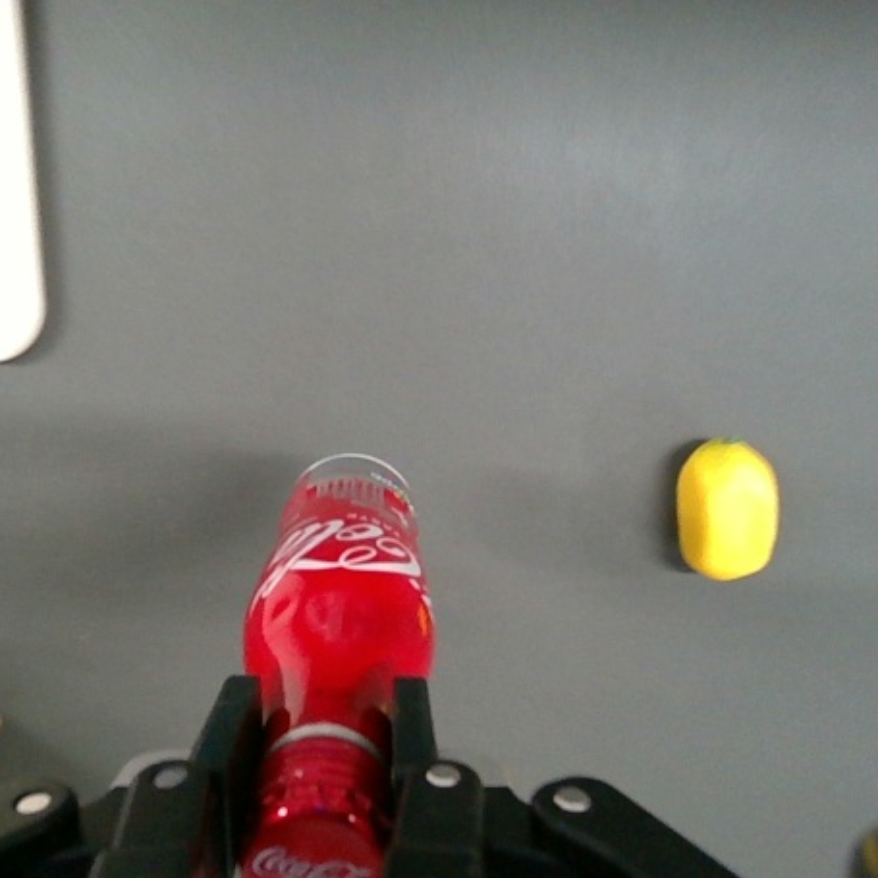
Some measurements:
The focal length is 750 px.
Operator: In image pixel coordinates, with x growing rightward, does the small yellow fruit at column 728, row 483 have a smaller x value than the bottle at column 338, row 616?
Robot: No.
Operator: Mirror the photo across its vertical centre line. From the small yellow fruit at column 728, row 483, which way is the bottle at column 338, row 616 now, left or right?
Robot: Right.
